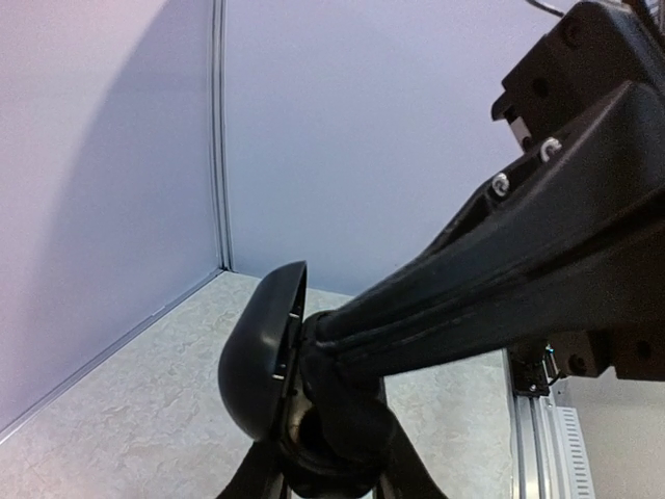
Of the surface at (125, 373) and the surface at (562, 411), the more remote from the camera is the surface at (125, 373).
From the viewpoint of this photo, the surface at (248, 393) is 60 mm away.
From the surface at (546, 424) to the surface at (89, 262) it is 828 mm.
